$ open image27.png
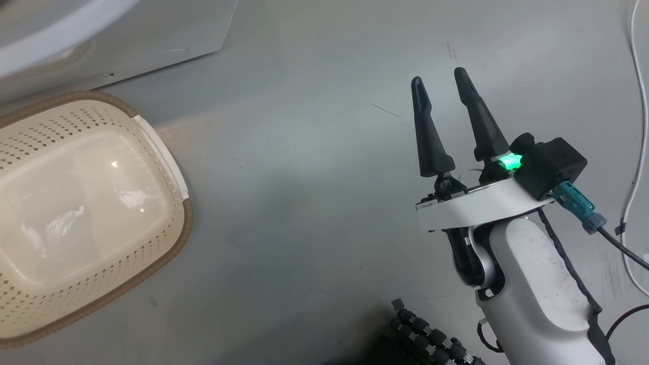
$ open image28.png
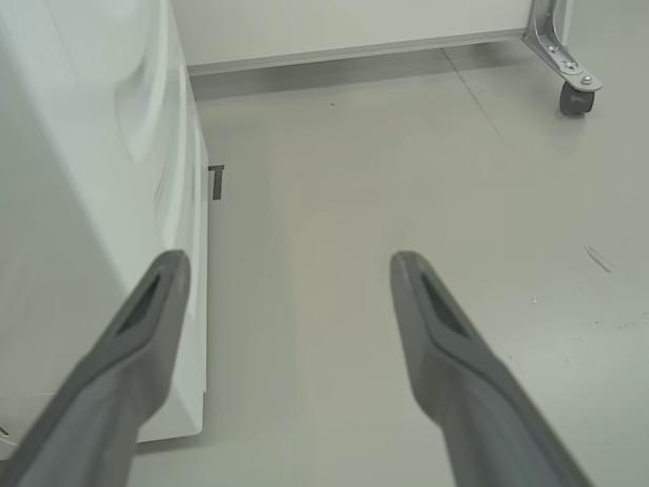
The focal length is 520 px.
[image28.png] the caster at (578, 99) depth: 30.3 in
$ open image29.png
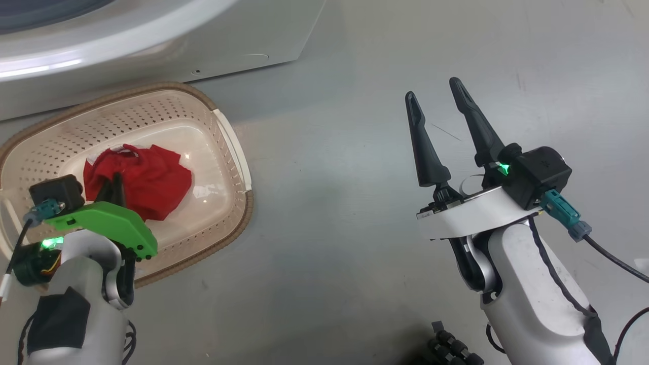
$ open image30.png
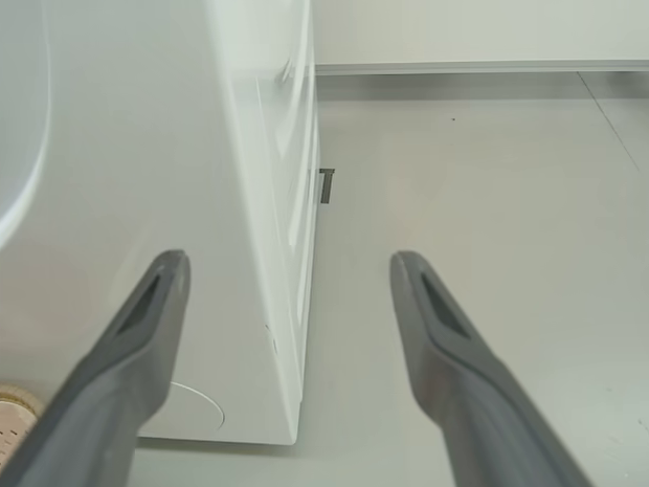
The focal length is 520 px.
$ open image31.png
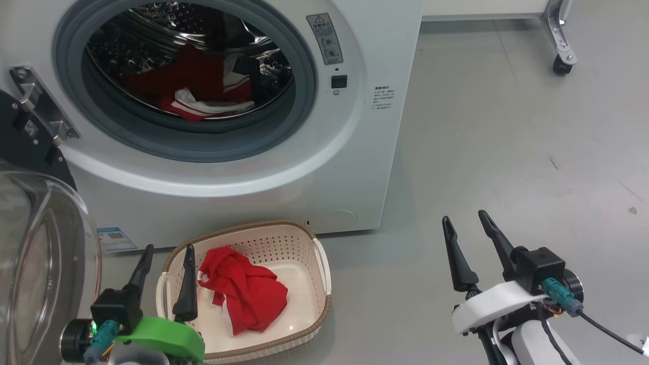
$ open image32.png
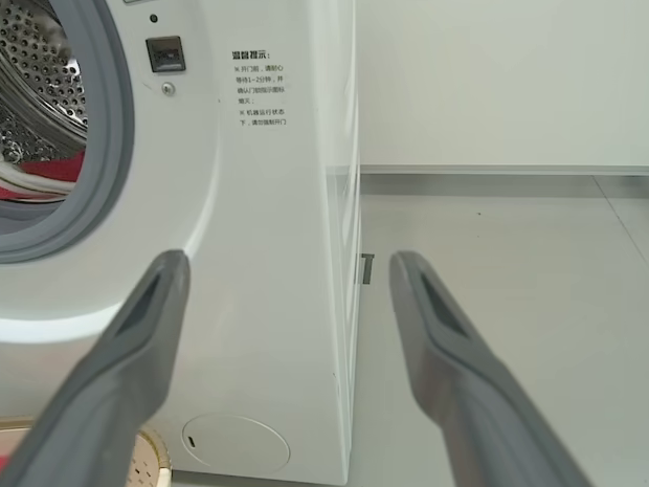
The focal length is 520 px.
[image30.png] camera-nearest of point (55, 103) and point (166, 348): Point (166, 348)
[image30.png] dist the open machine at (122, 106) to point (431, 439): 14.7 in
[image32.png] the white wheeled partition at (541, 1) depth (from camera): 29.9 in
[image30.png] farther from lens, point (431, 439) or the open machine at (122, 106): Point (431, 439)
